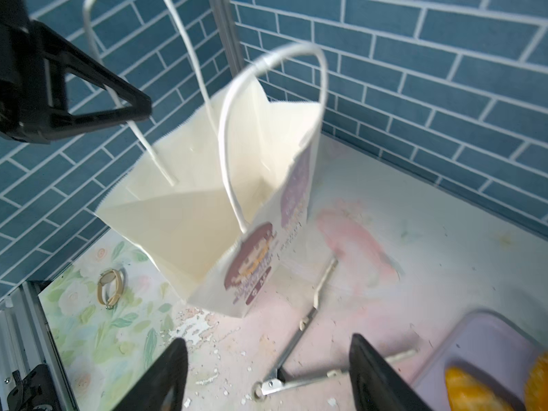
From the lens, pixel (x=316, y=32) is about 46 centimeters away.
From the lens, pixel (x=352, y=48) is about 44 centimeters away.
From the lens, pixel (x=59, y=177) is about 48 centimeters away.
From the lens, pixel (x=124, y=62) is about 48 centimeters away.
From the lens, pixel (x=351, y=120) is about 54 centimeters away.
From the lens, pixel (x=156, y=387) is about 6 centimeters away.
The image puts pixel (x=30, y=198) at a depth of 46 centimeters.
